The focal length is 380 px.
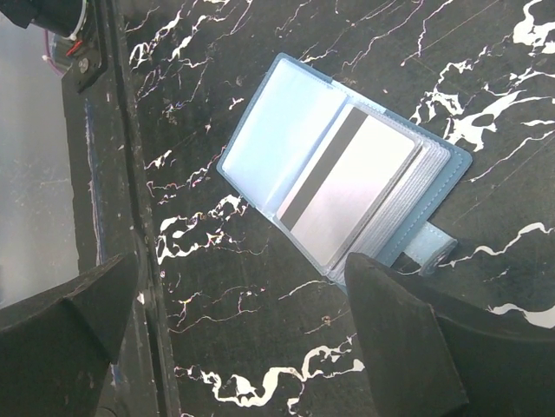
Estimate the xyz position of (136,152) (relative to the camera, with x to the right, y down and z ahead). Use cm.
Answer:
(-15.1, -6.0, 39.0)

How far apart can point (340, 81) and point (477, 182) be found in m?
0.11

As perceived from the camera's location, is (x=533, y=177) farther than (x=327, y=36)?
No

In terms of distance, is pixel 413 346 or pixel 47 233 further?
pixel 47 233

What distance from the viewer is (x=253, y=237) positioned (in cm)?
28.6

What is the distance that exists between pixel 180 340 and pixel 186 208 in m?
0.12

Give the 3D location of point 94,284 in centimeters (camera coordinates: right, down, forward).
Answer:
(-5.3, 2.2, 10.3)

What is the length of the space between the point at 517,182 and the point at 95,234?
15.87 inches

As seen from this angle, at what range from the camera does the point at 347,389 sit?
0.23 metres

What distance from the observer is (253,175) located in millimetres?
273

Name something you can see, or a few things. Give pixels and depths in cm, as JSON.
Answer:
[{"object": "card holder", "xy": [259, 148], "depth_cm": 27.3}, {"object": "silver credit card", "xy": [355, 195], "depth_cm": 21.9}]

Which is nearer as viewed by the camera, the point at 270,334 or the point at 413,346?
the point at 413,346

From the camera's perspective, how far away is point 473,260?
0.658 ft

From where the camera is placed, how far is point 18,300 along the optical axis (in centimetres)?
55.1

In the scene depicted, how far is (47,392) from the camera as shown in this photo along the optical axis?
0.254ft

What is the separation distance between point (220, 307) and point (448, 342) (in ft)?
0.80

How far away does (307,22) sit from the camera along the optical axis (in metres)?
0.27

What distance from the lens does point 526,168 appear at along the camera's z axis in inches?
7.51
